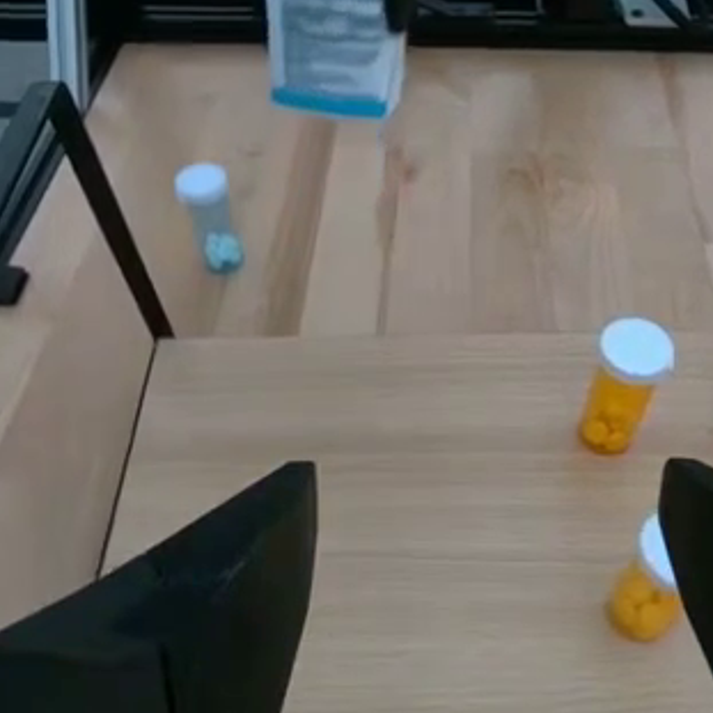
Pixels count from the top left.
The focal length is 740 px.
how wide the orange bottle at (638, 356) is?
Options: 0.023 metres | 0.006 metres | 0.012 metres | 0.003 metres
0.023 metres
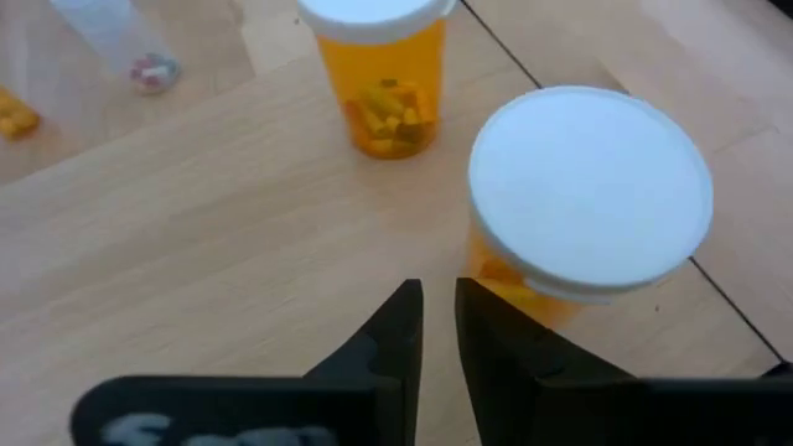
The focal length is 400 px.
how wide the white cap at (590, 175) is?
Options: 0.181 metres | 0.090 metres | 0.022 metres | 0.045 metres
0.045 metres
